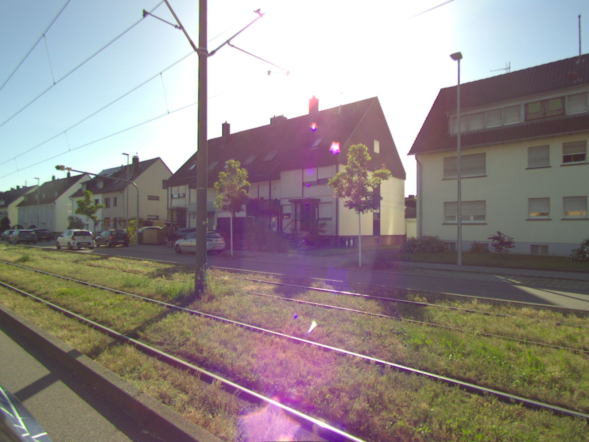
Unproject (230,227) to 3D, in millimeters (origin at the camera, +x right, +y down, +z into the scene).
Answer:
(-6044, 633, 35248)

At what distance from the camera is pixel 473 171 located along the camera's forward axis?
68.7 ft

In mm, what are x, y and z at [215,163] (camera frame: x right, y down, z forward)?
(-8195, -5782, 38407)

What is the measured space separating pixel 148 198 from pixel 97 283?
150 ft

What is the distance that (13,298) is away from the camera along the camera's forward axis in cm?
755

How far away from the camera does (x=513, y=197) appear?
19432mm

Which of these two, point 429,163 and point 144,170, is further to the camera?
point 144,170

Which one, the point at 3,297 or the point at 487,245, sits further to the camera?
the point at 487,245

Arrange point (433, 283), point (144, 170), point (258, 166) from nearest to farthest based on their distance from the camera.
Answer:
point (433, 283) → point (258, 166) → point (144, 170)

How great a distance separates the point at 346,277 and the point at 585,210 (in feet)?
46.5

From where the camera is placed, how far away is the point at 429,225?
22.5m

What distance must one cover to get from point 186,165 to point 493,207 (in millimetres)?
33984

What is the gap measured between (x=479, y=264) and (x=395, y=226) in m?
19.1

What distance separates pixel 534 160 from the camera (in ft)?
62.0

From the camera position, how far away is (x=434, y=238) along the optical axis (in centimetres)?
2013

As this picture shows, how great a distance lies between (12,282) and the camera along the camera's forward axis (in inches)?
398

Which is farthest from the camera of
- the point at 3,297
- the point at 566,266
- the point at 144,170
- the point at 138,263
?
the point at 144,170

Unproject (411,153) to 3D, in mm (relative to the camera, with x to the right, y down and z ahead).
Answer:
(7221, -4033, 22502)

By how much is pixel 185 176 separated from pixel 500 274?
3460 centimetres

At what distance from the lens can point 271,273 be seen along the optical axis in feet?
37.1

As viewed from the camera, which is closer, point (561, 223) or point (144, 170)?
point (561, 223)

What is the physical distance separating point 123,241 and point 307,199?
619 inches

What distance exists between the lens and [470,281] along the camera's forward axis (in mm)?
10758
